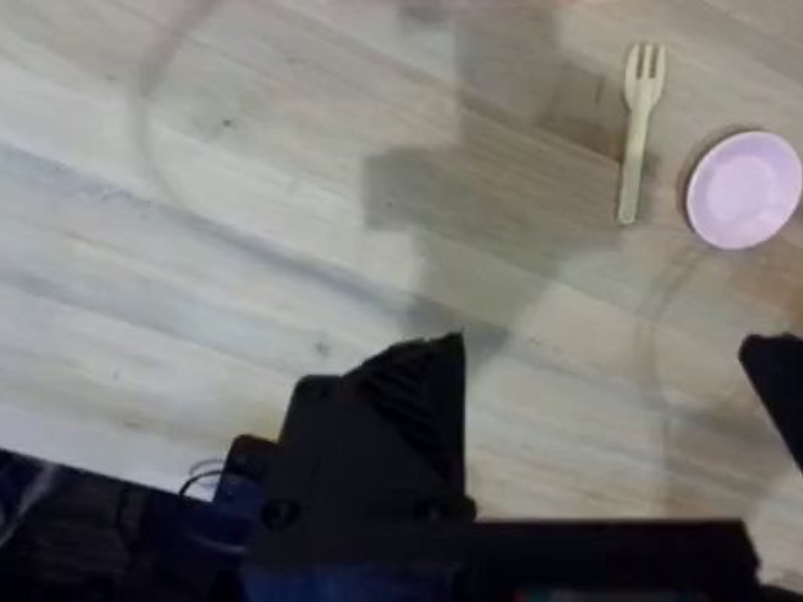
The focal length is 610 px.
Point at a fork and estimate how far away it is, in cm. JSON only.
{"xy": [644, 72], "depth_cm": 38.1}
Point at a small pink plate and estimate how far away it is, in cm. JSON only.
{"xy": [745, 186], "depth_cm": 41.4}
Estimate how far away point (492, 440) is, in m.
0.48
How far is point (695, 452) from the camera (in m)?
0.51
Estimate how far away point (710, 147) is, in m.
0.41
